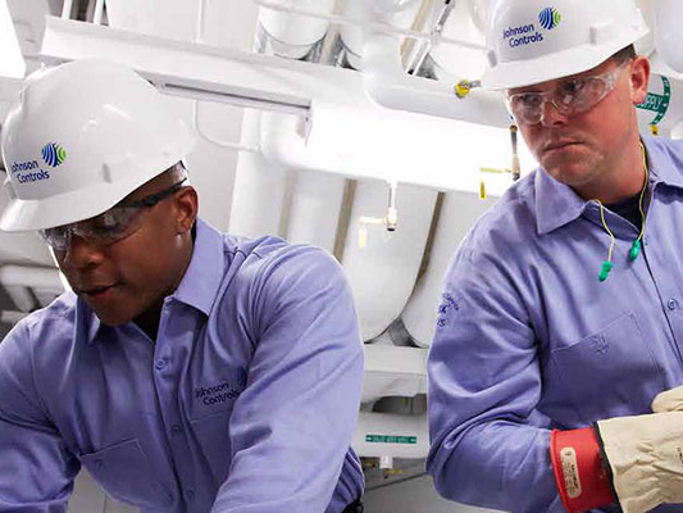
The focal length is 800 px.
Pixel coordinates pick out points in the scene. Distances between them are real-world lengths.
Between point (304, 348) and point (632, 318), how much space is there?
0.49 metres

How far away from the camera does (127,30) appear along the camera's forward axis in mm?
2020

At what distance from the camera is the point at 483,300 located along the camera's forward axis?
123 cm

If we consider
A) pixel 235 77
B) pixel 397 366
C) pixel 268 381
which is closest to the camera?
pixel 268 381

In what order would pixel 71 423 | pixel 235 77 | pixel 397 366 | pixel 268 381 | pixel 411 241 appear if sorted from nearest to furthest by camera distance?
1. pixel 268 381
2. pixel 71 423
3. pixel 235 77
4. pixel 411 241
5. pixel 397 366

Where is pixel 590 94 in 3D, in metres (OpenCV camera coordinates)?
(0.38, -0.25, 1.21)

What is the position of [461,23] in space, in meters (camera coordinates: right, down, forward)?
(0.32, -0.62, 2.13)

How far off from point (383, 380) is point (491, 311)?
2.53m

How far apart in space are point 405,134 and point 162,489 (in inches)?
42.9

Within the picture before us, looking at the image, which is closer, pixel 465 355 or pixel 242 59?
pixel 465 355

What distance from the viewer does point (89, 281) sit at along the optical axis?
1.16 metres

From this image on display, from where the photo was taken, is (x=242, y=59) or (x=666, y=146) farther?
(x=242, y=59)

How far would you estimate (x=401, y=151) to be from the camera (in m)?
2.01

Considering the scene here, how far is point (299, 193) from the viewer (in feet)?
8.67

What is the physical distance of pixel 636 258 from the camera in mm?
1219

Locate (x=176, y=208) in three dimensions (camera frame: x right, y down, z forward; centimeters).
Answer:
(-26, -7, 125)

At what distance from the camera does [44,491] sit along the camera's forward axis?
52.1 inches

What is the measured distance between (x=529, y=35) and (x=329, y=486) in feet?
2.46

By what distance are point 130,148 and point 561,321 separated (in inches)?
27.4

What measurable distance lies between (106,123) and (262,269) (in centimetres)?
32

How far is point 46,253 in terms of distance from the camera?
3.76 metres

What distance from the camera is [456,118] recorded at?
6.58ft
